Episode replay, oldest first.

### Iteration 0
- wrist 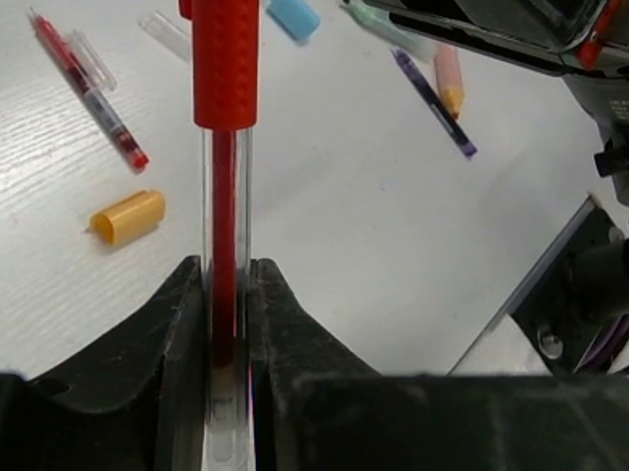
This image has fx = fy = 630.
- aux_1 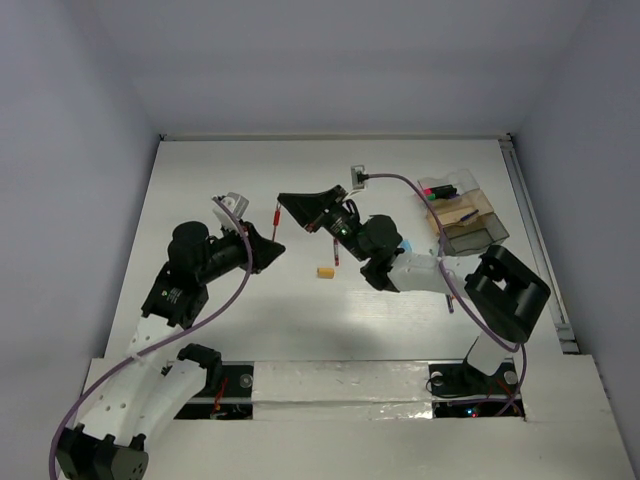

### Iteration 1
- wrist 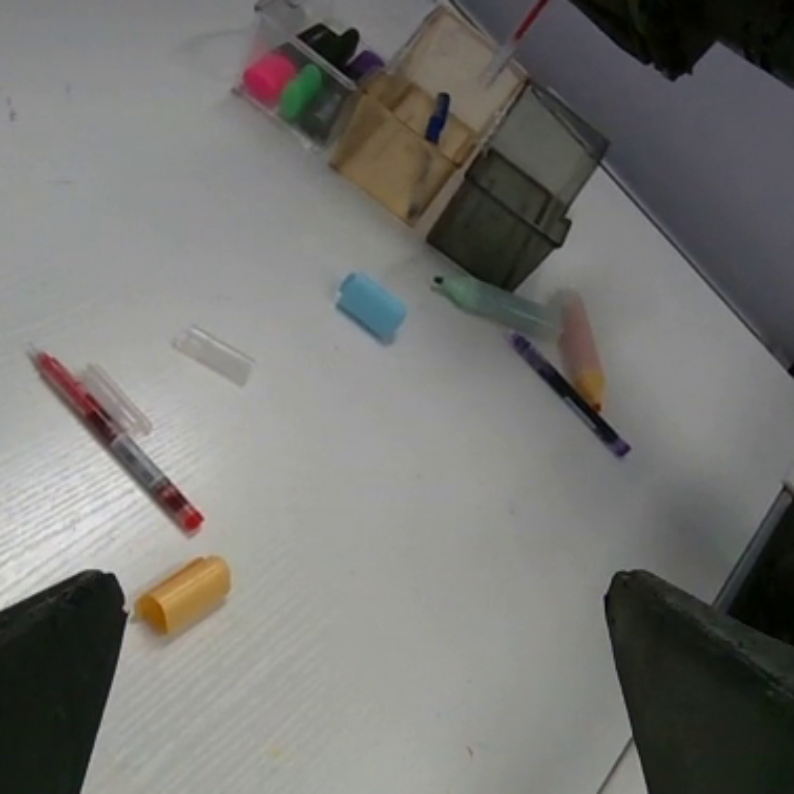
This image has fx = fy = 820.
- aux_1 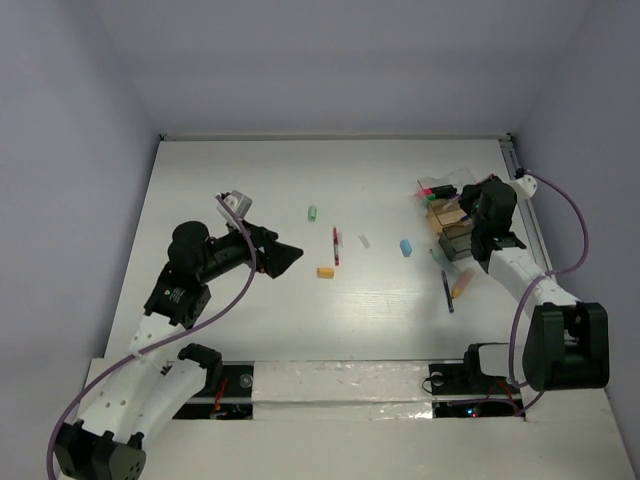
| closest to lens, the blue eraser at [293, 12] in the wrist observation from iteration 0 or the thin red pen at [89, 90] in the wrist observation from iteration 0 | thin red pen |
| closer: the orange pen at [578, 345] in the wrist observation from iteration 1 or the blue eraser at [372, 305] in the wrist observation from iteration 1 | blue eraser |
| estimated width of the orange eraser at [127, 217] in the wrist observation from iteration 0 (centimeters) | 2.5 |
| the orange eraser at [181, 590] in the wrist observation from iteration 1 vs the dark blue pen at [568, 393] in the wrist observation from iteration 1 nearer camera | orange eraser |
